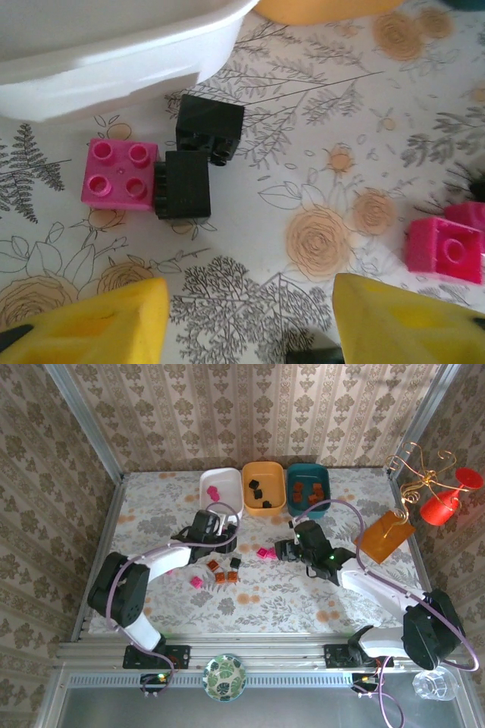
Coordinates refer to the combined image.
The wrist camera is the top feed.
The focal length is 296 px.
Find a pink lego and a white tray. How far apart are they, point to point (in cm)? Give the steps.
Pink lego: at (120, 174), depth ~ 13.8 cm
White tray: at (114, 45), depth ~ 10.4 cm
Gap across the image ~ 4.6 cm
Depth gap = 13.8 - 10.4 = 3.4 cm
Total distance = sqrt(gap across the image**2 + depth gap**2) = sqrt(4.6**2 + 3.4**2) = 5.7 cm
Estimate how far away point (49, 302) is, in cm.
13.7
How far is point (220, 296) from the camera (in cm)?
15.3
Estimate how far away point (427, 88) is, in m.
0.22
